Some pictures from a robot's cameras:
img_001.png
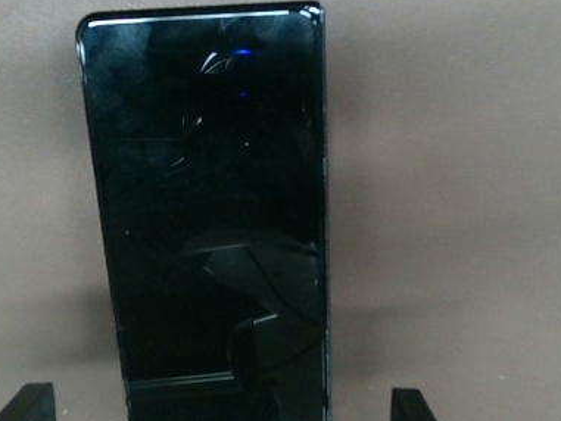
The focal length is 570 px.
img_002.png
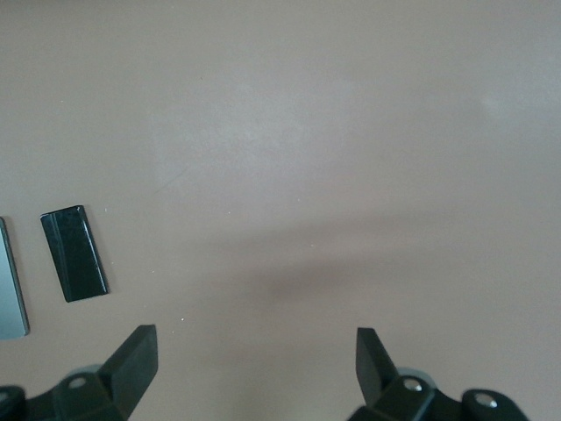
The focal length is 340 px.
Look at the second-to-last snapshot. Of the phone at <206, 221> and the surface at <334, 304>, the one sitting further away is the surface at <334, 304>.
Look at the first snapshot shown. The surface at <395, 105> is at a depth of 17.8 cm.
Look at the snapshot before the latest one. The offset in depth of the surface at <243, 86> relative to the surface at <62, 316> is -3.8 cm.
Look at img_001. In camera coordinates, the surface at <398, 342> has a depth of 20.7 cm.
